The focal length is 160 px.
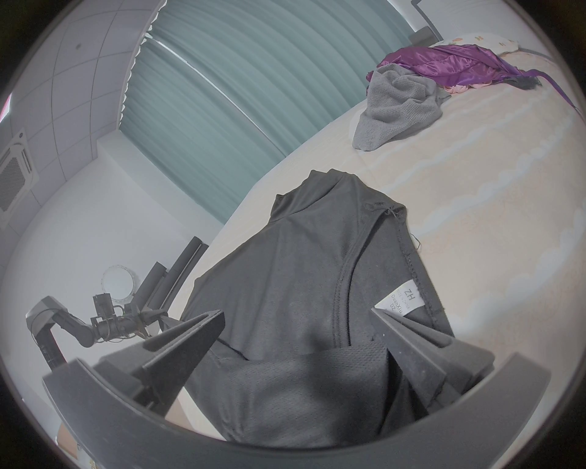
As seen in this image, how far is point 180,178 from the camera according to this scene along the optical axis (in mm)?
2026

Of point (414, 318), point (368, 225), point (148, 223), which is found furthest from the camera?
point (148, 223)

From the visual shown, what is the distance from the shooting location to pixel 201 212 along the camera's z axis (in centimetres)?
240.6

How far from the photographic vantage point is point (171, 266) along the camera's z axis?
6.068 feet

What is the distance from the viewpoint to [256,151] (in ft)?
5.174

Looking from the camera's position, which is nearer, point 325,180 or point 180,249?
point 325,180

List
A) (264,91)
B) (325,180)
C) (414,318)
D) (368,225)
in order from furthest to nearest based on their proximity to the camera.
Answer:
(264,91) → (325,180) → (368,225) → (414,318)

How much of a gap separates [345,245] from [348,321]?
6.8 cm

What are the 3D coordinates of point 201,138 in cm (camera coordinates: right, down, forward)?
(-108.7, -114.8, 155.8)

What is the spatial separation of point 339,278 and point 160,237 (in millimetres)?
2544

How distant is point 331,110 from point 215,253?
1.420 meters

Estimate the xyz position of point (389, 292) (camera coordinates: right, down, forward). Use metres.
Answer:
(0.065, 0.039, 0.093)

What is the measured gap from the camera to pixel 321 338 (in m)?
0.103

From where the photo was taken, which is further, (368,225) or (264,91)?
(264,91)

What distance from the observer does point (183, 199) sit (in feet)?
6.952

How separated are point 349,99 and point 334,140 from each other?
103.1cm

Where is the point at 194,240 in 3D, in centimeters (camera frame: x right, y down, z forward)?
(-145.6, 9.9, 211.5)

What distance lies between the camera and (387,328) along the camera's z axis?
0.065m

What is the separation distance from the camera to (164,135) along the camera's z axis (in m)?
1.550

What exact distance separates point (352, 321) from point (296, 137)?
1.619m

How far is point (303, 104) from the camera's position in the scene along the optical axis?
1.151m

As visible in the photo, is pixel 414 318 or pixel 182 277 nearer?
pixel 414 318

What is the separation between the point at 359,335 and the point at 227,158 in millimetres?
2068
